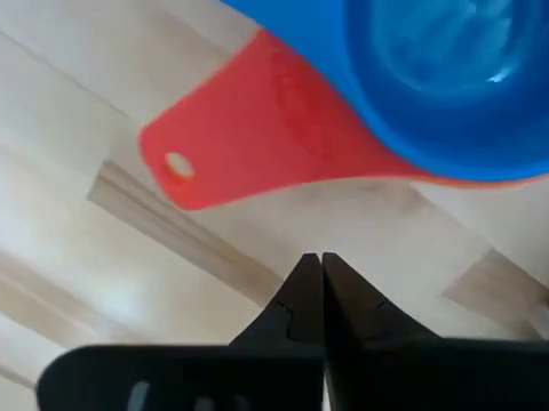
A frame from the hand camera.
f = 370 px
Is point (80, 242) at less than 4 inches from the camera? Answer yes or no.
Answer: no
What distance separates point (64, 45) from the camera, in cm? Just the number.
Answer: 14.5
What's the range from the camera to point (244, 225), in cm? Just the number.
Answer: 16.6
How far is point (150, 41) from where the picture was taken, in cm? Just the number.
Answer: 14.1
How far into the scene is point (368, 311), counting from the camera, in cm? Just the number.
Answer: 7.0
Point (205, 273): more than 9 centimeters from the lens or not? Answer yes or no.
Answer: yes
